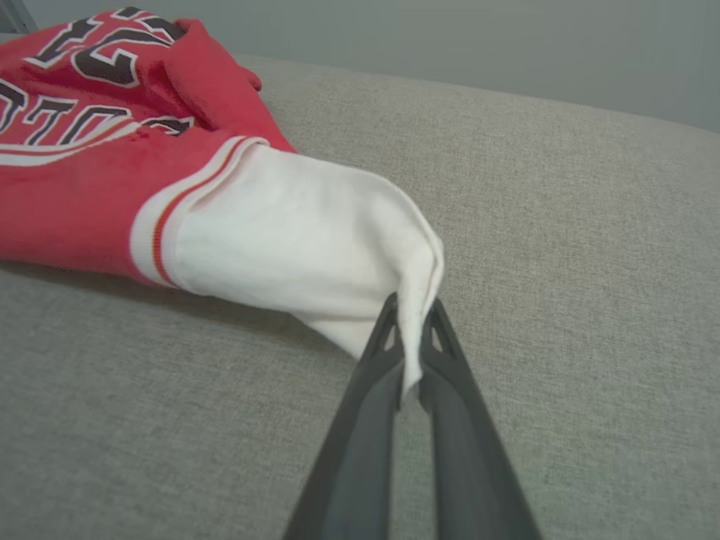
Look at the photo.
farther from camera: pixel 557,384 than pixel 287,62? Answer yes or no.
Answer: No
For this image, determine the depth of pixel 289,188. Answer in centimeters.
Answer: 13.4
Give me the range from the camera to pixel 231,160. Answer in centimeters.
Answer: 14.6
